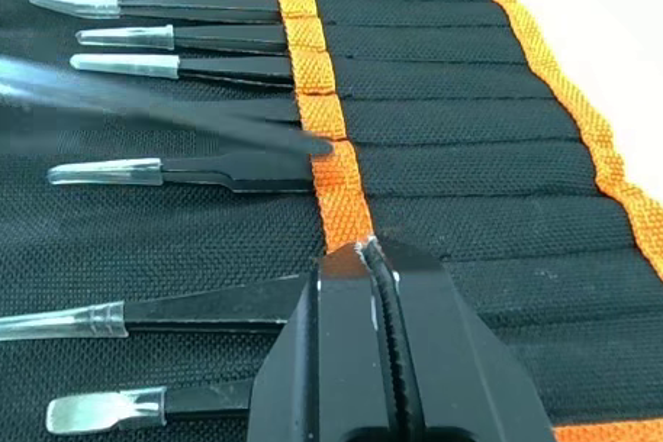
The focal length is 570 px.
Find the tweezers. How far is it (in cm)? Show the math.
Pixel: (243, 171)
Edge pixels: (48, 171), (311, 171)
Size in pixels = 311 - 48 = 263 px
Actual size ≈ 5.7 cm
Distance from the camera = focal length · actual size / size in pixels = 570 · 5.7 / 263 = 12.4 cm
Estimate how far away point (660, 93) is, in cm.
14.5
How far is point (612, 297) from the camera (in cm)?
11.4
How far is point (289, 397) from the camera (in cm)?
6.3
